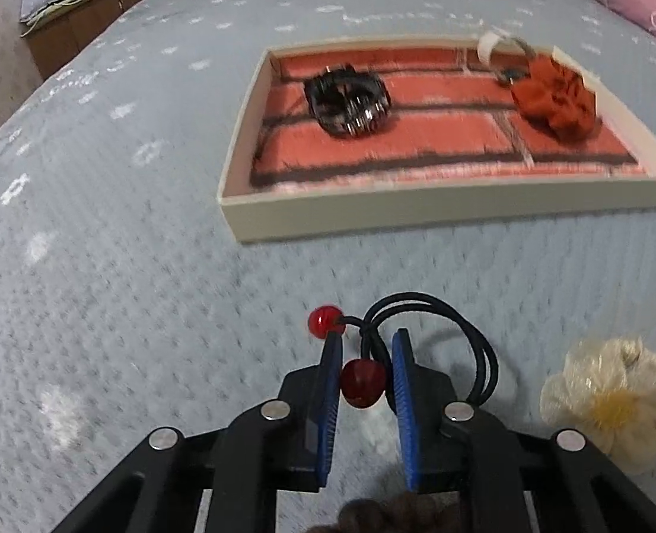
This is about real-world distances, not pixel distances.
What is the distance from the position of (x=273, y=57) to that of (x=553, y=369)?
1.188ft

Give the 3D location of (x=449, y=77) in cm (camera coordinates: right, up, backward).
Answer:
(11.8, 18.9, -31.8)

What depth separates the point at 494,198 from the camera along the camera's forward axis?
18.7cm

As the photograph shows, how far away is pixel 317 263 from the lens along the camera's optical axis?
0.202 m

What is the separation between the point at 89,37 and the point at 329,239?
5.755ft

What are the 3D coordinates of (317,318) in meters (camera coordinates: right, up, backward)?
(-0.004, -0.020, -0.142)

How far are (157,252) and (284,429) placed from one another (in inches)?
7.10

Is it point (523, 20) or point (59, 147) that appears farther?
point (523, 20)

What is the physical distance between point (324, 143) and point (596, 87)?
10.82 inches

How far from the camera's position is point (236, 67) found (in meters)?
0.393

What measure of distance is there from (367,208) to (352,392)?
4.33 inches

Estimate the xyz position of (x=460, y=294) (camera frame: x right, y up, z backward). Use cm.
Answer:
(6.7, -1.5, -17.9)

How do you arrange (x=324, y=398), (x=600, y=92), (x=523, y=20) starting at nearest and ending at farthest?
(x=324, y=398)
(x=600, y=92)
(x=523, y=20)

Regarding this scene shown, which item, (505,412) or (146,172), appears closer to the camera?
(505,412)

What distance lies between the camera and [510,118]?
0.267m

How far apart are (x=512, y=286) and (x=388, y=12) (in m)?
0.535

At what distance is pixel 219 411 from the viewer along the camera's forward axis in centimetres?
15.7

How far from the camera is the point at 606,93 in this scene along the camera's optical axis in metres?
0.243

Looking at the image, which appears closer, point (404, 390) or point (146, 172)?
point (404, 390)

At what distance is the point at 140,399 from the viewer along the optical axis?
0.160 metres

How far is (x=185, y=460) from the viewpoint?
65 millimetres

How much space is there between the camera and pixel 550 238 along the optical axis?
0.630 ft

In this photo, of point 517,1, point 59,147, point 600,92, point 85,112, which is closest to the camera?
point 600,92
